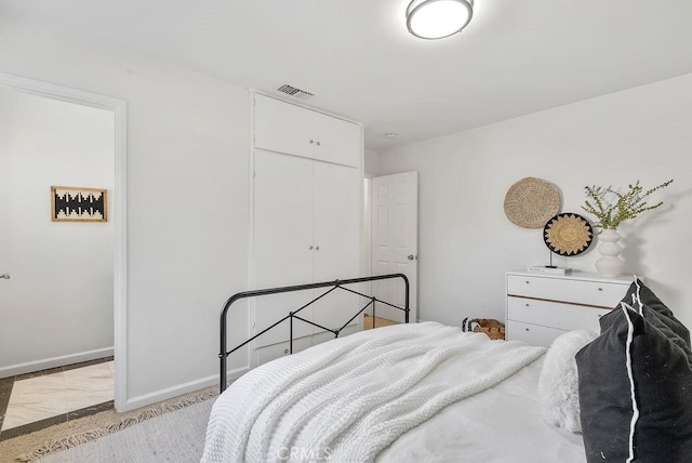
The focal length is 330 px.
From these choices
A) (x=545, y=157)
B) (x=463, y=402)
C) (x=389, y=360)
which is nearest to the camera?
(x=463, y=402)

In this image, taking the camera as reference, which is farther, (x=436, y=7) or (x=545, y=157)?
(x=545, y=157)

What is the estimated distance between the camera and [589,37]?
204cm

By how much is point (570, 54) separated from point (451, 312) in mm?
2757

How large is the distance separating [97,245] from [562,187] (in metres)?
4.44

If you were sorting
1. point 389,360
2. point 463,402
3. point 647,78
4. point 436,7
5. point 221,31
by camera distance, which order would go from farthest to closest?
point 647,78 → point 221,31 → point 436,7 → point 389,360 → point 463,402

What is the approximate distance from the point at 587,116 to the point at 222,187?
3.24 m

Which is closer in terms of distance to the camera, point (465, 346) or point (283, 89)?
point (465, 346)

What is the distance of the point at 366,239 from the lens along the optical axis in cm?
491

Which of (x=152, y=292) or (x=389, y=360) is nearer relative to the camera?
(x=389, y=360)

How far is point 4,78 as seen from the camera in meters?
1.86

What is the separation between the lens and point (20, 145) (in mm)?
2732

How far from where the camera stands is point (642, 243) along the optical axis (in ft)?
8.93

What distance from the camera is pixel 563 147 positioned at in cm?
313

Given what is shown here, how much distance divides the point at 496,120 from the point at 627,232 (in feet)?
5.20

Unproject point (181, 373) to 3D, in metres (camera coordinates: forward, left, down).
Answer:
(2.42, 1.20, 1.04)

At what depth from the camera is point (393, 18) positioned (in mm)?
1880

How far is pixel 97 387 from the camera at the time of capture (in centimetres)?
255

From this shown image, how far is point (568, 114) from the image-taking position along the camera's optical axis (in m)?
3.09

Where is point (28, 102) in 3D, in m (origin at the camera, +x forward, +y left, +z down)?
(2.78, 2.65, -1.08)

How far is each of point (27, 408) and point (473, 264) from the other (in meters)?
3.97

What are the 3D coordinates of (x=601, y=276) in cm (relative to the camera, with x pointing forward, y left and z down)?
(269, -207, 36)

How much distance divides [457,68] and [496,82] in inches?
17.4
